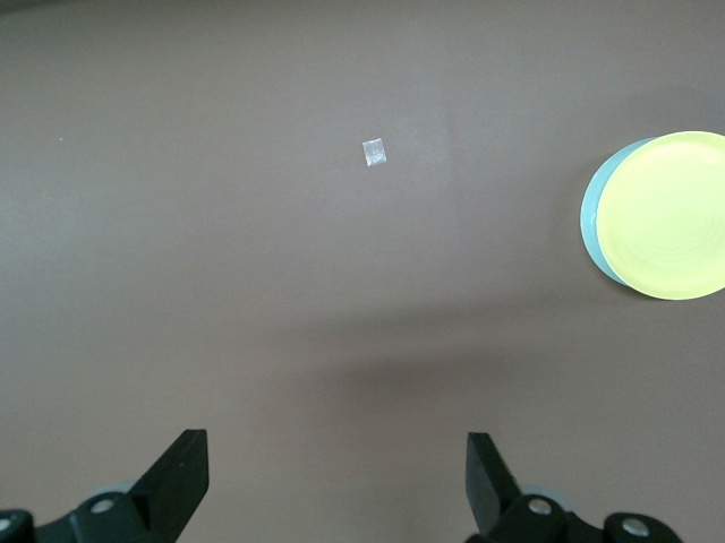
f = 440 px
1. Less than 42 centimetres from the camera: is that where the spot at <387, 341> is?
no
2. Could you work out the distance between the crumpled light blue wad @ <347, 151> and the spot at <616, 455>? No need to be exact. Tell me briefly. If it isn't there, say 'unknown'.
unknown
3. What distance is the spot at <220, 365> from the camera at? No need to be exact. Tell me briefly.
The depth is 60 centimetres.
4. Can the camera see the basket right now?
no
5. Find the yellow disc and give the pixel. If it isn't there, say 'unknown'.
<664, 216>
